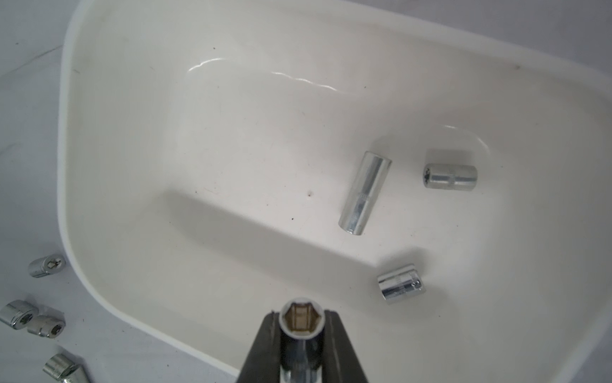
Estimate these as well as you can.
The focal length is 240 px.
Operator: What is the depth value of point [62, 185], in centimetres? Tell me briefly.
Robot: The estimated depth of point [62, 185] from the camera is 12.5cm.
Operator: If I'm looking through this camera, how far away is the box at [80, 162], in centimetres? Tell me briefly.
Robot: Looking through the camera, the box at [80, 162] is about 12.8cm away.
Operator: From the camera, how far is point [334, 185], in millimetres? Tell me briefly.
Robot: Looking through the camera, point [334, 185] is about 159mm away.
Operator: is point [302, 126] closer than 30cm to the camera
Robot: yes
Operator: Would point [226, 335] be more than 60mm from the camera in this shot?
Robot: yes
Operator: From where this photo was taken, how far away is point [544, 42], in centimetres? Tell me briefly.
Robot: The distance between the lens and point [544, 42] is 12.7cm.
